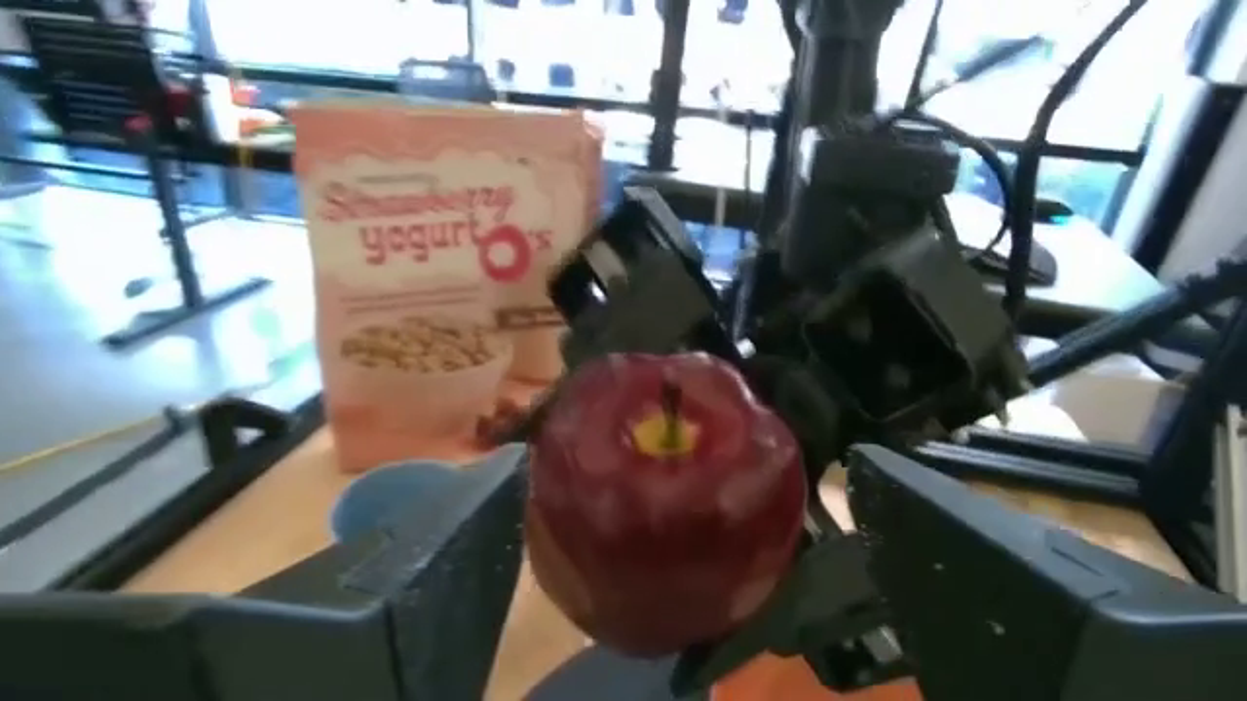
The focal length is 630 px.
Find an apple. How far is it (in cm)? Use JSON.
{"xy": [663, 495], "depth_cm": 12.3}
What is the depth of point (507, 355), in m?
0.492
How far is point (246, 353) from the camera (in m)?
2.390
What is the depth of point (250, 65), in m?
3.281
